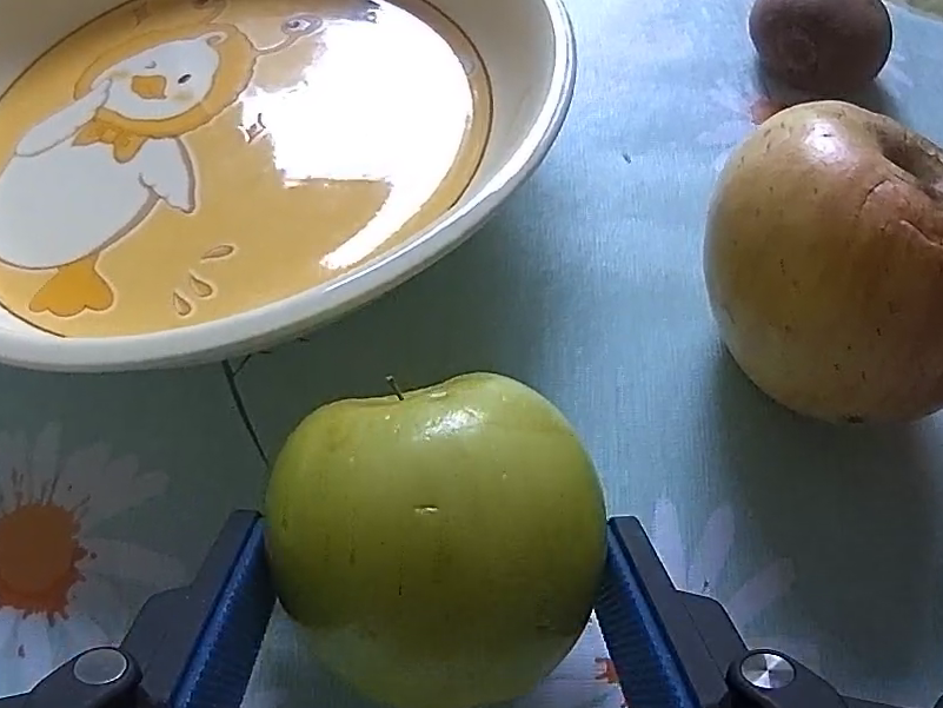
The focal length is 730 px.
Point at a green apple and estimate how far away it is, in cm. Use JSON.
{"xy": [431, 524], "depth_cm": 9.2}
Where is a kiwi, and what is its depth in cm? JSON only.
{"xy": [824, 30], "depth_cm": 19.7}
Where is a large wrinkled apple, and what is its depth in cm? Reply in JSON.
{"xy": [863, 284], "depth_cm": 11.1}
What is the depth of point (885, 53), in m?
0.20
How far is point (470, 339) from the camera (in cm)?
16.6
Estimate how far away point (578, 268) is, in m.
0.18
